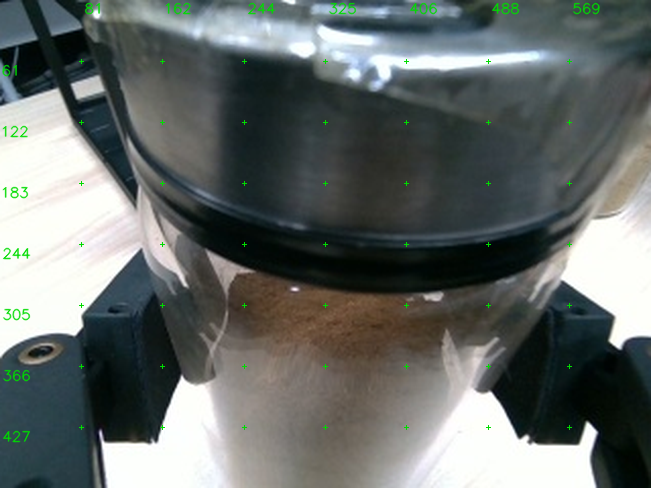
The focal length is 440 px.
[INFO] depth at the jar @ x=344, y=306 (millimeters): 57
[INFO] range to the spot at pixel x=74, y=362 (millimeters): 61
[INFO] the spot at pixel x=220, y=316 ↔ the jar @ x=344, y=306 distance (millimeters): 19
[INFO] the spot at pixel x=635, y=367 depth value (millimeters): 67
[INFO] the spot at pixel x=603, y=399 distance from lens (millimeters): 74
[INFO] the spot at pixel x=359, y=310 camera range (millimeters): 57
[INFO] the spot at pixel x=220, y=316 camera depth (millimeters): 63
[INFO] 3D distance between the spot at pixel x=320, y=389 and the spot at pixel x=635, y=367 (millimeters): 45
